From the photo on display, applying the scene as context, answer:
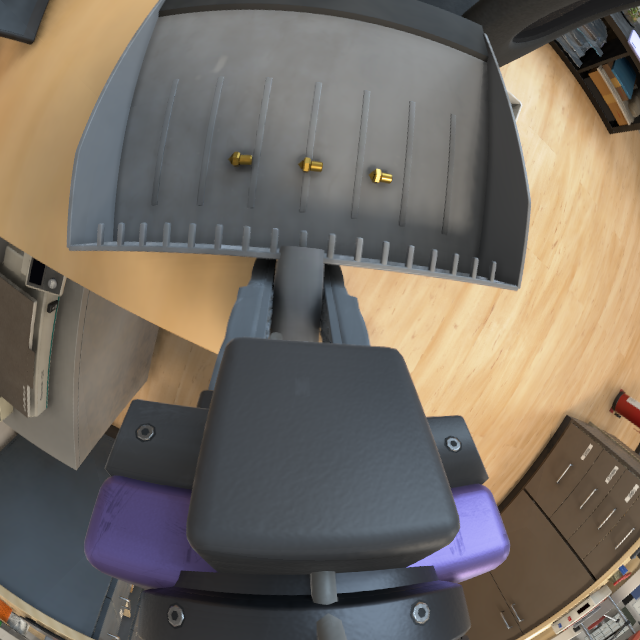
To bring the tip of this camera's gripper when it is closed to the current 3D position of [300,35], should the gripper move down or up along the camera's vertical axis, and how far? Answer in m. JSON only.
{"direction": "up", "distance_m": 0.154}

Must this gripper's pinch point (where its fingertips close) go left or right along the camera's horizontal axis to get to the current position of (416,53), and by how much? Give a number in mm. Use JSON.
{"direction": "right", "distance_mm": 77}

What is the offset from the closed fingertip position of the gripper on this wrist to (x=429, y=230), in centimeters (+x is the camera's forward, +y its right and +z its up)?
(1.2, 8.1, 2.9)

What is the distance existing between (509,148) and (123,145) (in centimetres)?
24.1

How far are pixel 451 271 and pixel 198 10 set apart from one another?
237 mm

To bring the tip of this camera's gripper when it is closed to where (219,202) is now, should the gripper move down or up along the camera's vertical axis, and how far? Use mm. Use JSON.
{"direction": "up", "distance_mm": 41}

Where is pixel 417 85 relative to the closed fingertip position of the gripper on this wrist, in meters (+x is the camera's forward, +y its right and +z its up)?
(-0.016, 0.076, 0.125)

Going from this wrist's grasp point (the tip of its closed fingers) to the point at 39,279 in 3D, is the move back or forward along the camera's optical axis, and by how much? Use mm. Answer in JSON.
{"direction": "forward", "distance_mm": 145}

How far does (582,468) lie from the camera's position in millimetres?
1009

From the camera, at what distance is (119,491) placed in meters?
0.041

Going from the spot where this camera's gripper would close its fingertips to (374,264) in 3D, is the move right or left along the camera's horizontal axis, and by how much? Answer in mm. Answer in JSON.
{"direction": "right", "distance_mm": 37}

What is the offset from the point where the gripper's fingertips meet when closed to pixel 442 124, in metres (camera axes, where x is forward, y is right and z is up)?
(-0.007, 0.092, 0.100)

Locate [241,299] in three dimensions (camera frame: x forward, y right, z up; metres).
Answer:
(0.119, -0.031, 0.008)

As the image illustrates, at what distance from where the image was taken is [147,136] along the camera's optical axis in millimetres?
143

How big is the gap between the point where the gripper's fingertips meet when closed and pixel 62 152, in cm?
23.8

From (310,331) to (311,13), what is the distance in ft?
0.678

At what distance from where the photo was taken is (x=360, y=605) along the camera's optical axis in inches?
0.99

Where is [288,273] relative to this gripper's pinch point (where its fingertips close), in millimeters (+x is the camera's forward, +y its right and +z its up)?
(-38, -1, -7)

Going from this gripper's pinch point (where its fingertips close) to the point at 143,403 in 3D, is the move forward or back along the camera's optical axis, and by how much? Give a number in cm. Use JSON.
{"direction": "back", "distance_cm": 10.7}

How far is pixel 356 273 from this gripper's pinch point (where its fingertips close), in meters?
0.827
